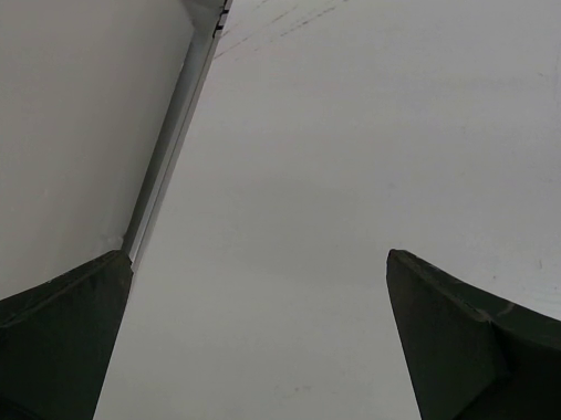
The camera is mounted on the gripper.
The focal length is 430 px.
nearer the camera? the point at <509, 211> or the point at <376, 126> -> the point at <509, 211>
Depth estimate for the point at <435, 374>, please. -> about 10.6 centimeters
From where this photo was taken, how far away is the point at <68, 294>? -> about 10.6 centimeters
